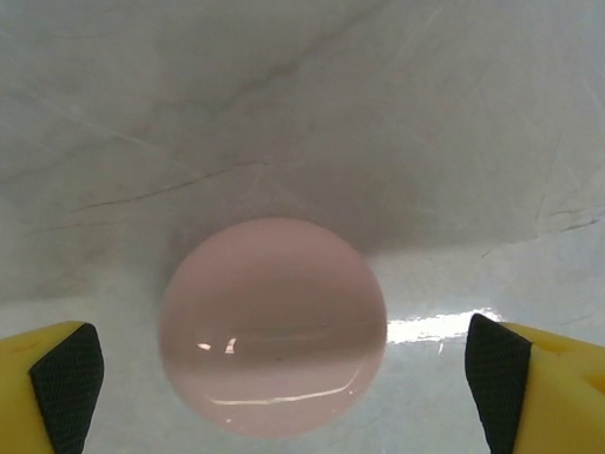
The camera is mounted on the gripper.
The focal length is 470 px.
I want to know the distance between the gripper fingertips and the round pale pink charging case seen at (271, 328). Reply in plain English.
From the end effector fingertips to the round pale pink charging case seen at (271, 328) it is 0.5 cm.
